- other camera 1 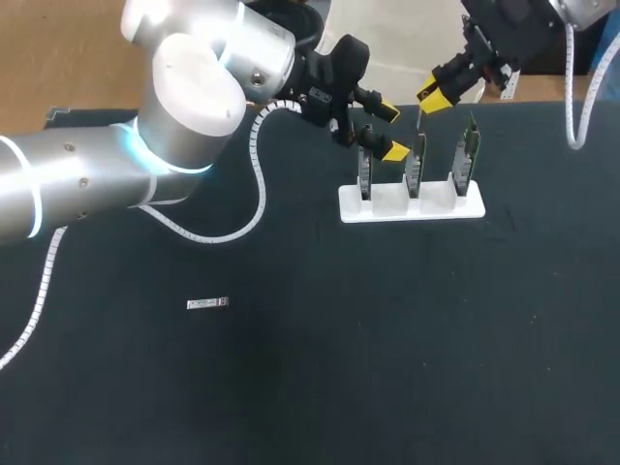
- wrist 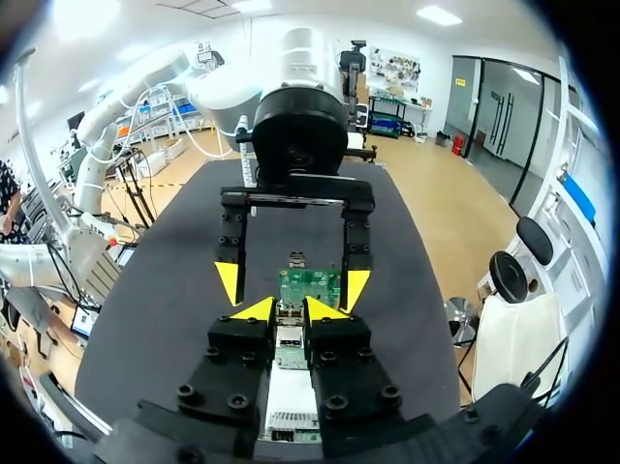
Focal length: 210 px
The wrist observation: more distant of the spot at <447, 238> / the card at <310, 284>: The spot at <447, 238>
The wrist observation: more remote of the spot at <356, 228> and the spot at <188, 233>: The spot at <188, 233>
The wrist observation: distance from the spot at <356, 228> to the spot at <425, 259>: 0.301 m
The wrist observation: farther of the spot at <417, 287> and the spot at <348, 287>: The spot at <417, 287>
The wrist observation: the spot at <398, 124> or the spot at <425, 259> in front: The spot at <425, 259>
